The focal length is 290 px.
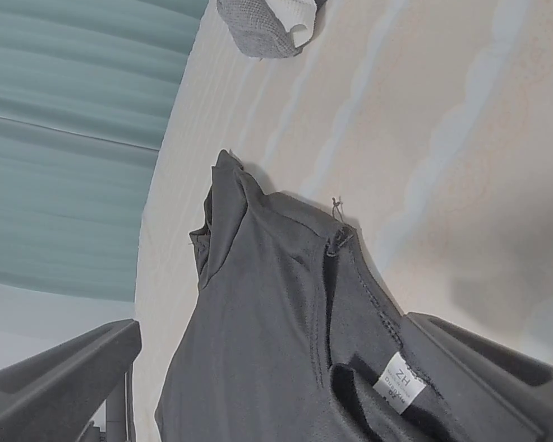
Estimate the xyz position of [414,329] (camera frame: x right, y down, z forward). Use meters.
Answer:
(0.044, 0.036, 0.088)

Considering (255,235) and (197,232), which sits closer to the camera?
(255,235)

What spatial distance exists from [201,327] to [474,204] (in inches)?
13.02

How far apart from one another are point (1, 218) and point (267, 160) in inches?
85.63

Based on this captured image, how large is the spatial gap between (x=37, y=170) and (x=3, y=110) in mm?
406

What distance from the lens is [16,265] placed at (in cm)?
173.1

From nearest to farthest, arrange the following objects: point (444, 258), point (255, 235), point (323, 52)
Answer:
point (444, 258) < point (323, 52) < point (255, 235)

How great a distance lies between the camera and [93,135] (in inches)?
54.68

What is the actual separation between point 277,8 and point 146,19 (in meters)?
1.335

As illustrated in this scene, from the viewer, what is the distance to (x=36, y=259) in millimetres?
1764

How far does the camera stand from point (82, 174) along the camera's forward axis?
150.9 cm

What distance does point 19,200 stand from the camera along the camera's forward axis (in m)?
1.450

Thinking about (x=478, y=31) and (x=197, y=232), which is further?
(x=197, y=232)

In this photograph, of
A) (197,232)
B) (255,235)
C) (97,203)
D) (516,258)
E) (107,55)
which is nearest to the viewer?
(516,258)

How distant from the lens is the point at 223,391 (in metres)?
0.281

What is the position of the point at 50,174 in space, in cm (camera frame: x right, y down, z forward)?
(-134.7, -23.7, 143.2)

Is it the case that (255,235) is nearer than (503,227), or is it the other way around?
(503,227)

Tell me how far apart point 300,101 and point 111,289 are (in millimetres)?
2535

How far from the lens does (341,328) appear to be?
0.529ft

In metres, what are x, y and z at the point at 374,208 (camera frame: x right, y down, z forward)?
(0.052, -0.006, 0.151)

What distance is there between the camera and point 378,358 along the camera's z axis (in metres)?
0.136

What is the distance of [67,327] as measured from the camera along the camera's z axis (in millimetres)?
1956

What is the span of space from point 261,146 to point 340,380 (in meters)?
0.213
